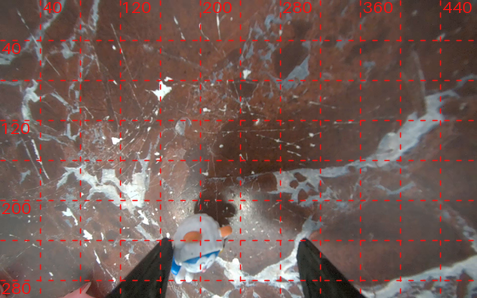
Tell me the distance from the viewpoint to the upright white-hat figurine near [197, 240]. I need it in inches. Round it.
4 inches.
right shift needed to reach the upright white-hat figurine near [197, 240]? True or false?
False.
